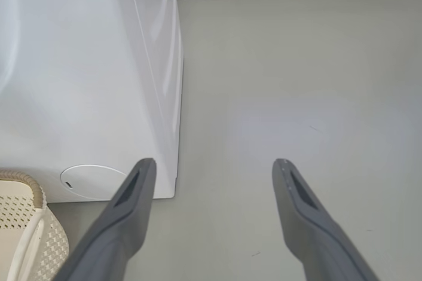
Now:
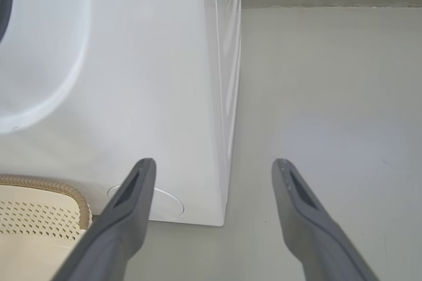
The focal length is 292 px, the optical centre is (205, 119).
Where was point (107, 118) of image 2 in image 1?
[46, 103]
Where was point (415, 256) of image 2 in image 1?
[337, 202]
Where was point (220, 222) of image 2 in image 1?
[169, 193]
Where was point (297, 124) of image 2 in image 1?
[237, 101]
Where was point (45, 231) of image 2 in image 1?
[4, 224]
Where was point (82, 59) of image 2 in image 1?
[14, 49]
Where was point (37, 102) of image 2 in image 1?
out of view
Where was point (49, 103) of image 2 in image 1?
out of view
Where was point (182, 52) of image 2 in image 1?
[101, 37]
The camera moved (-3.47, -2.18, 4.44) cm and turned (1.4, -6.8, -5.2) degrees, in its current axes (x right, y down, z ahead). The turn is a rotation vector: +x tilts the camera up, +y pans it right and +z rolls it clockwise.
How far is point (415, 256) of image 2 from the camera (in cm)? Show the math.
Match in image 1: (337, 202)
Lens distortion: too large to triangulate
Depth by eye ≈ 37.9 cm
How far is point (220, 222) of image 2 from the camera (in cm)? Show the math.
Match in image 1: (169, 193)
Lens distortion: small
With the camera's turn undone = (169, 193) rotated by (-1.4, 6.8, 5.2) degrees = (197, 198)
Parallax in y = 198 − 222 = -24 px
Pixels from centre = 198 − 119 = 79 px
Depth = (focal length × move down − pixels from centre × move ahead) / parallax = (292 × (-2.18) − 79 × 4.44) / (-24) = (-636.56 − 350.76) / (-24) = -987.32 / (-24) = 41.1 cm
